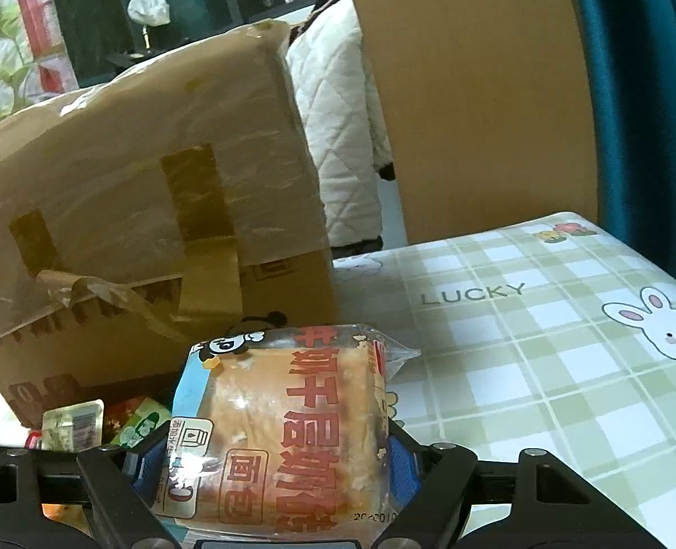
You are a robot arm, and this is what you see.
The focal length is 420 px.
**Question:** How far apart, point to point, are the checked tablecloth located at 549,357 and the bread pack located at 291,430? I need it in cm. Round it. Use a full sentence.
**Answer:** In the real scene, the checked tablecloth located at 549,357 and the bread pack located at 291,430 are separated by 20 cm, point to point.

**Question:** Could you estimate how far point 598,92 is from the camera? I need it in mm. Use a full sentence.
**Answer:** The camera sees point 598,92 at a depth of 410 mm.

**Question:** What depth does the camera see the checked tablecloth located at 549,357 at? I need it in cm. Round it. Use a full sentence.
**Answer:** The checked tablecloth located at 549,357 sits 25 cm from the camera.

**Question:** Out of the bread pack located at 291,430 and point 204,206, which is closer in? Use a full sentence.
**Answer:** Of point 204,206 and the bread pack located at 291,430, the one nearer the lens is the bread pack located at 291,430.

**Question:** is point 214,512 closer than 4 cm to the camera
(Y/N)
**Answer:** N.

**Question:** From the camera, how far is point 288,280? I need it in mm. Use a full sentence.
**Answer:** Point 288,280 sits 235 mm from the camera.

